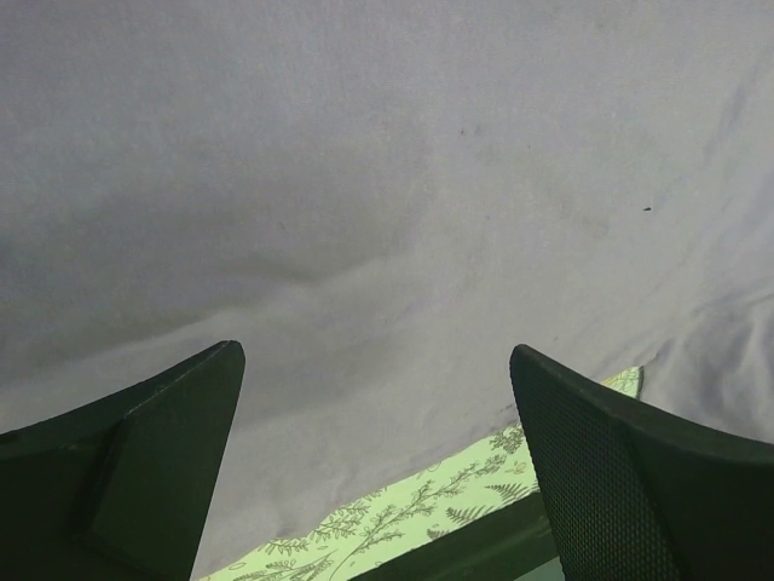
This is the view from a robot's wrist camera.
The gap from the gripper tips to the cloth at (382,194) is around 6 cm.
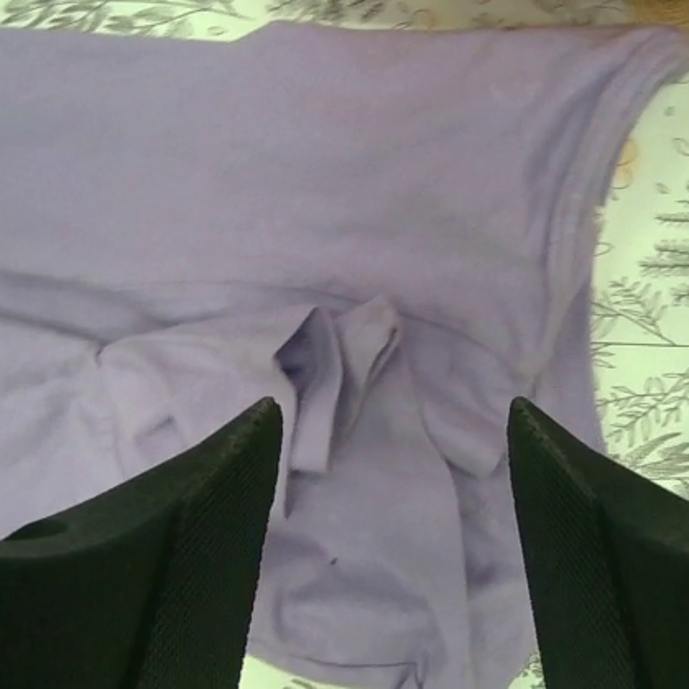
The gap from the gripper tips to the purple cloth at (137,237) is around 18 cm.
